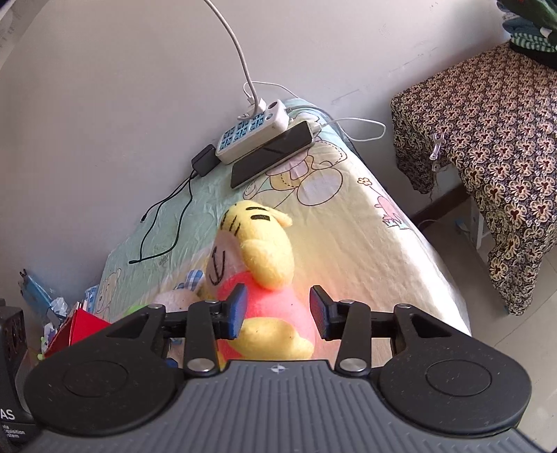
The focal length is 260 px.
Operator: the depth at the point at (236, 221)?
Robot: approximately 22.0 centimeters
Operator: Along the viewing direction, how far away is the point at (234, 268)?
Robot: approximately 20.9 centimeters
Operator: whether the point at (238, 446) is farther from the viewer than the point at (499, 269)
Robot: nope
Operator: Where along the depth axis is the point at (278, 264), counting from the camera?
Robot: approximately 18.4 centimeters
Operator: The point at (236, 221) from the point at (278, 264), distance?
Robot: approximately 6.0 centimeters
